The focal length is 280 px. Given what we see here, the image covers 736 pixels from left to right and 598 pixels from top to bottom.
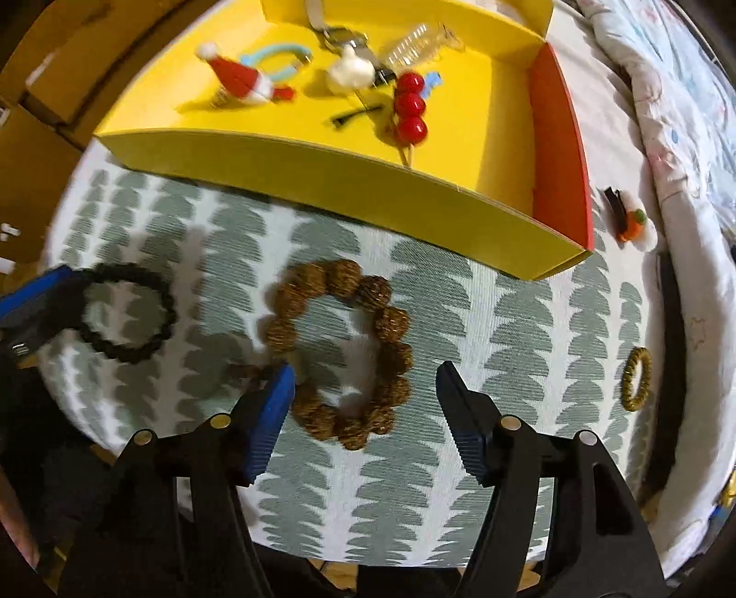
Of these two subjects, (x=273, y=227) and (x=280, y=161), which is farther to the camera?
(x=273, y=227)

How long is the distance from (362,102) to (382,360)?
0.17m

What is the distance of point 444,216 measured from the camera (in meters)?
0.12

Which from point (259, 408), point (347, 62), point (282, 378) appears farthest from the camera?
point (347, 62)

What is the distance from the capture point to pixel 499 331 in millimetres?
152

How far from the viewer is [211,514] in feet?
0.14

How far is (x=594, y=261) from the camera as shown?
15.9 cm

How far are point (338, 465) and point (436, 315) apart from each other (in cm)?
10.7

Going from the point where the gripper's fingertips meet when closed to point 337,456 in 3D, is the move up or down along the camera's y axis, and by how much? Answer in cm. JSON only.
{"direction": "down", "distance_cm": 6.0}

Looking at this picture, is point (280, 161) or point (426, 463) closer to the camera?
point (280, 161)

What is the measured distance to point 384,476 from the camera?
14.8 centimetres

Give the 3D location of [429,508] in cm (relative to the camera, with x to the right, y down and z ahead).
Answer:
(4.3, 13.7, 14.3)

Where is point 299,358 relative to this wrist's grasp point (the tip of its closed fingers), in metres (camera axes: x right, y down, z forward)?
(-0.038, -0.001, 0.030)

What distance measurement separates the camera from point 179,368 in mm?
159

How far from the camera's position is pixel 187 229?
17.2 centimetres

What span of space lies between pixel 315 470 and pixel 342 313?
3.93 inches

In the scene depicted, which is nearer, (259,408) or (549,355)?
(259,408)

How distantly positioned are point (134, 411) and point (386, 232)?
0.712ft

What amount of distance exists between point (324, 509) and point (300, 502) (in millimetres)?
16

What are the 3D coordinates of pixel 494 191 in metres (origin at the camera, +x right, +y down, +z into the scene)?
(0.082, -0.066, 0.157)

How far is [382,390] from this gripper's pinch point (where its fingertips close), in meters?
0.03

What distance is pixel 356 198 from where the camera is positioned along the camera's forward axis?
0.13 metres

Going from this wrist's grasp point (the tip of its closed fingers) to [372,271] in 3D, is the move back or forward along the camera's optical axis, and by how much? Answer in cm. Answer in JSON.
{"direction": "forward", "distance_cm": 2.9}

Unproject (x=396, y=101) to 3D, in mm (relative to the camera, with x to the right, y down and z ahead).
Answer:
(21, -120, 146)

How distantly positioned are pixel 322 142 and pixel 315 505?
233mm

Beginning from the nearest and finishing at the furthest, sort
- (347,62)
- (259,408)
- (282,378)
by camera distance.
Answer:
(259,408) < (282,378) < (347,62)

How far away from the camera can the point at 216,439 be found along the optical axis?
2.58 inches
